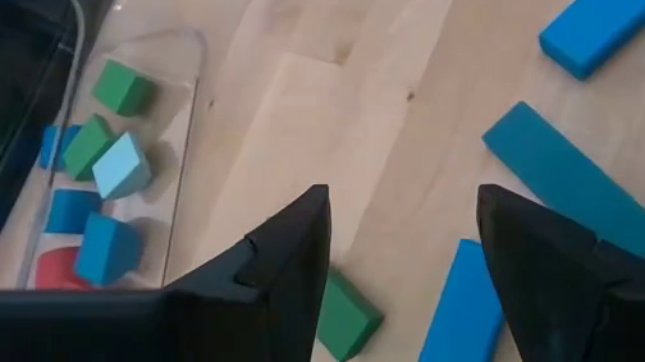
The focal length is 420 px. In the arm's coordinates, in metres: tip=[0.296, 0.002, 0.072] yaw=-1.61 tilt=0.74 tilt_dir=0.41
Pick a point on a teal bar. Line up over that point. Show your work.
Teal bar: at (571, 177)
Spot straight below the gripper: (458, 232)
Offset right in the picture ~ 0.048 m
Offset up in the picture ~ 0.019 m
Picture right, in the arm's axes = (cos(yaw), sin(yaw)) = (cos(-1.61), sin(-1.61)) = (-0.039, -0.999)
Picture up, in the arm's axes = (-sin(yaw), cos(yaw)) = (0.999, -0.039)
Move = offset right * picture right + offset up * picture up = 0.048 * (-0.039, -0.999) + 0.019 * (0.999, -0.039) = (0.017, -0.049) m
Goal = tip + move = (0.296, 0.002) + (0.017, -0.049) = (0.313, -0.047) m
Distance to move = sqrt(0.017**2 + (-0.049)**2) = 0.052 m
Already lined up (within 0.02 m)? 0.052 >= 0.02, so no
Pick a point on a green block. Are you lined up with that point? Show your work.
Green block: at (343, 311)
Spot straight below the gripper: (458, 232)
Offset right in the picture ~ -0.052 m
Offset up in the picture ~ -0.034 m
Picture right, in the arm's axes = (cos(yaw), sin(yaw)) = (cos(-1.61), sin(-1.61)) = (-0.039, -0.999)
Picture up, in the arm's axes = (-sin(yaw), cos(yaw)) = (0.999, -0.039)
Move = offset right * picture right + offset up * picture up = -0.052 * (-0.039, -0.999) + (-0.034) * (0.999, -0.039) = (-0.032, 0.053) m
Goal = tip + move = (0.296, 0.002) + (-0.032, 0.053) = (0.264, 0.055) m
Distance to move = sqrt((-0.032)**2 + 0.053**2) = 0.062 m
Lined up (within 0.02 m)? 0.062 >= 0.02, so no
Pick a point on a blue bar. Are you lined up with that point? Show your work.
Blue bar: at (458, 301)
Spot straight below the gripper: (458, 232)
Offset right in the picture ~ 0.000 m
Offset up in the picture ~ -0.028 m
Picture right, in the arm's axes = (cos(yaw), sin(yaw)) = (cos(-1.61), sin(-1.61)) = (-0.039, -0.999)
Picture up, in the arm's axes = (-sin(yaw), cos(yaw)) = (0.999, -0.039)
Move = offset right * picture right + offset up * picture up = 0.000 * (-0.039, -0.999) + (-0.028) * (0.999, -0.039) = (-0.028, 0.001) m
Goal = tip + move = (0.296, 0.002) + (-0.028, 0.001) = (0.268, 0.003) m
Distance to move = sqrt((-0.028)**2 + 0.001**2) = 0.028 m
Lined up (within 0.02 m)? 0.028 >= 0.02, so no
